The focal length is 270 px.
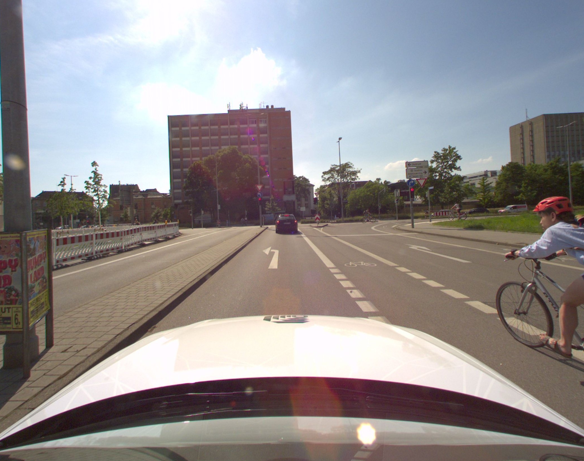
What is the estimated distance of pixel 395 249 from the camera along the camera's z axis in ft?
35.4

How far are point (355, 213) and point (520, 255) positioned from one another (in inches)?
2745

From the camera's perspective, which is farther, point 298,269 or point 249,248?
point 249,248

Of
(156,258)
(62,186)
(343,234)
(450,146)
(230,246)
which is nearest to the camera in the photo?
(156,258)

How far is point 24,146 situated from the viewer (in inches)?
99.4

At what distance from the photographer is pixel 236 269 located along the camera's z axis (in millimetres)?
7495

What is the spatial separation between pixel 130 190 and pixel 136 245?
22.6 m

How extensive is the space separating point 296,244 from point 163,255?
585 cm

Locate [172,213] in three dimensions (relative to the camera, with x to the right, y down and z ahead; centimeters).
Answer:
(-3379, -474, 7564)

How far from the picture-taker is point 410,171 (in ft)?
69.9

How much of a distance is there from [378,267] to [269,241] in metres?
8.33

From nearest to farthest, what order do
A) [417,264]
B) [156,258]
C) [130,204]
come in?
[417,264], [156,258], [130,204]

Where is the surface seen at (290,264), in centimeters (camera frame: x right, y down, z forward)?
(-6, 98, 804)

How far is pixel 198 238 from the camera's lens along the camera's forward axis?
18.8m

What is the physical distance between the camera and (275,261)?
865 centimetres

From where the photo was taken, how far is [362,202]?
59101 millimetres

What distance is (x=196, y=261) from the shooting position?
8008 millimetres

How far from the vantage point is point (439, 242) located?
13.4 m

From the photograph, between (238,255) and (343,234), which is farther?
(343,234)

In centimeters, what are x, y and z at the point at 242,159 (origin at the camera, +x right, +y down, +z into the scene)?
(-1314, -1869, 7100)

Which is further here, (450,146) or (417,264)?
(450,146)

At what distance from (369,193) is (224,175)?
111ft

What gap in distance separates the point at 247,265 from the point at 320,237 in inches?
371
